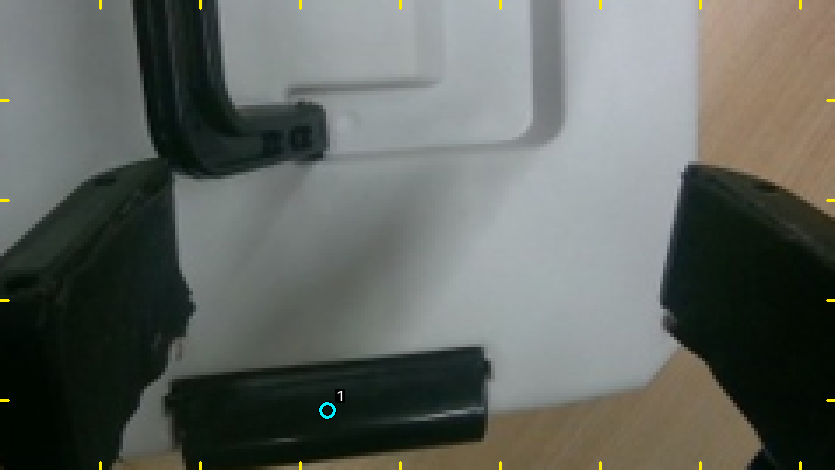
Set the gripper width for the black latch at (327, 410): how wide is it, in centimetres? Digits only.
2
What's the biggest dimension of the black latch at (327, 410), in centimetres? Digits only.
7
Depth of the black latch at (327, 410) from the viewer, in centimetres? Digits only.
14
